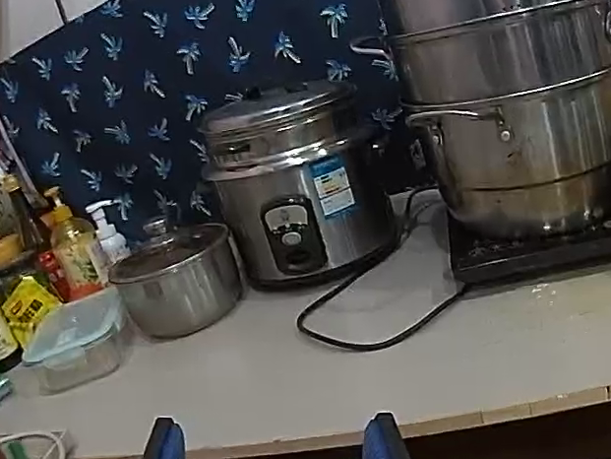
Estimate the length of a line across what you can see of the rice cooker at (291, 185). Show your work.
Real size ≈ 21.9 cm
Edge pixels: (219, 202), (376, 166)
Size in the image = sqrt((376 - 219)^2 + (202 - 166)^2) = 161 px
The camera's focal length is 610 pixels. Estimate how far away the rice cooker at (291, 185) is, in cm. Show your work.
Depth = focal length * real size / size in the image = 610 * 21.9 / 161 = 83.0 cm
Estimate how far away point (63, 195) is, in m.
1.21
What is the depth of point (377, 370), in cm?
60.9
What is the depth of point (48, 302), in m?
0.98
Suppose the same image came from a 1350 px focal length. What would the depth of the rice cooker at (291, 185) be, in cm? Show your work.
Depth = focal length * real size / size in the image = 1350 * 21.9 / 161 = 183.6 cm
